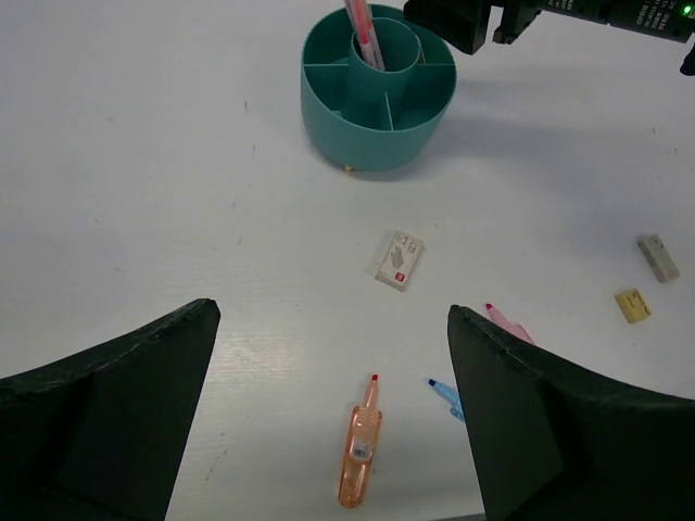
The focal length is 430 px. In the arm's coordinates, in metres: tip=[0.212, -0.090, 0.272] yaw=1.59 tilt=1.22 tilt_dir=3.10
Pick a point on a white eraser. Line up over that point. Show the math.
White eraser: pixel (396, 266)
Spot straight below the gripper: (300, 372)
Gap right in the image ≈ 0.091 m
Gap up in the image ≈ 0.103 m
Image right, in the arm's axes = (cos(yaw), sin(yaw)) = (cos(1.59), sin(1.59)) = (-0.019, 1.000)
Image up, in the arm's axes = (-sin(yaw), cos(yaw)) = (-1.000, -0.019)
Move = gap right × image right + gap up × image up = 0.091 × (-0.019, 1.000) + 0.103 × (-1.000, -0.019) = (-0.105, 0.089) m
New position = tip + move = (0.212, -0.090) + (-0.105, 0.089) = (0.107, -0.001) m
Distance to move = √((-0.105)² + 0.089²) = 0.138 m
Already lined up (within 0.02 m)? 0.138 ≥ 0.02, so no
